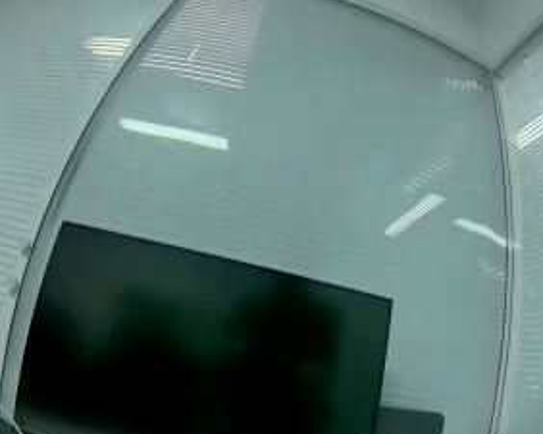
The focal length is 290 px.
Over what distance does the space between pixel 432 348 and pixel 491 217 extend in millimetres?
501

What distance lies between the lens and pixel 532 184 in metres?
0.761

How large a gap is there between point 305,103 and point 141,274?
659 millimetres

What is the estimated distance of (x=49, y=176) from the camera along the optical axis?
2.177 ft

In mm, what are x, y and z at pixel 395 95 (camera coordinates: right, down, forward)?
(400, -425, 940)

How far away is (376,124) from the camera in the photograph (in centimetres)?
86.7

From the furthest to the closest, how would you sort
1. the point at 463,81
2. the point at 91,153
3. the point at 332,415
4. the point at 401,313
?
the point at 463,81 > the point at 91,153 > the point at 401,313 > the point at 332,415

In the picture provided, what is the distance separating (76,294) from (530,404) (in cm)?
105.1

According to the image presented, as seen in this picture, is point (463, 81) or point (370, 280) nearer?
point (370, 280)

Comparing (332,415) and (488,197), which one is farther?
(488,197)

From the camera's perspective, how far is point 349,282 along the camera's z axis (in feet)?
2.137

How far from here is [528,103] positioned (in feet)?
2.842

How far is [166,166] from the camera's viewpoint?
721 millimetres

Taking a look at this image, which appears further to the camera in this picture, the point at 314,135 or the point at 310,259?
the point at 314,135

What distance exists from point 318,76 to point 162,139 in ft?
1.668

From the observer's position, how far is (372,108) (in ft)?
2.925

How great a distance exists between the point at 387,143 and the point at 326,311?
0.591 meters

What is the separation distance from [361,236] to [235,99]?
50.8 centimetres

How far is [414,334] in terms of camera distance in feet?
2.019

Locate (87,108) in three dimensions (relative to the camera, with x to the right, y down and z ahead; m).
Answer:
(-0.493, -0.313, 0.753)

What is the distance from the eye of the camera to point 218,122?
0.791 meters

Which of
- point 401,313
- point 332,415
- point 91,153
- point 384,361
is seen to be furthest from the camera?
point 91,153

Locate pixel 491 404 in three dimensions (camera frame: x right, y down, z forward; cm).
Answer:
(61.6, 48.5, 55.1)
